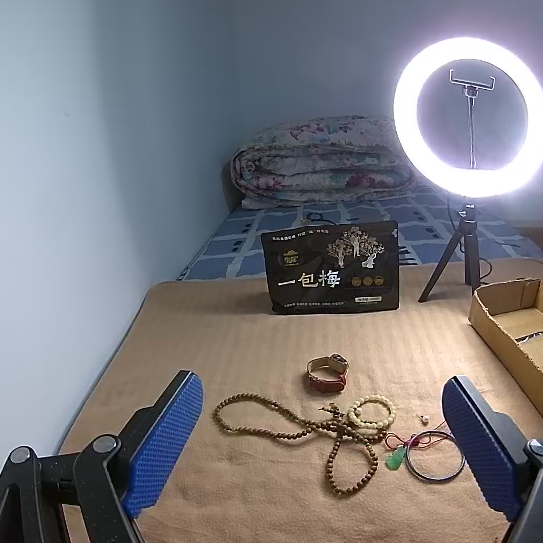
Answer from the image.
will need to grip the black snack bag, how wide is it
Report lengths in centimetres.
15.9 centimeters
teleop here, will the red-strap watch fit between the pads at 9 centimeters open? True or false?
true
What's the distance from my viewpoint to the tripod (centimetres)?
53.2 centimeters
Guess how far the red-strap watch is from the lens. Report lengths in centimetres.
47.2 centimeters
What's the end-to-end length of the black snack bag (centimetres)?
23.7 centimeters
